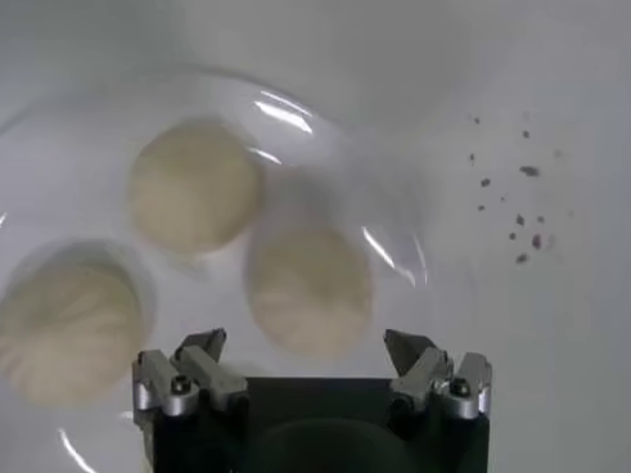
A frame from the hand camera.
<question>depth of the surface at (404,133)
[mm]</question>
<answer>308</answer>
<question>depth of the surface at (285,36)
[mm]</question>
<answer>298</answer>
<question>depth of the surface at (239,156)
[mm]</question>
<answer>275</answer>
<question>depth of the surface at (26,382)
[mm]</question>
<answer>241</answer>
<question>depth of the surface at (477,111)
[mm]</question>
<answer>321</answer>
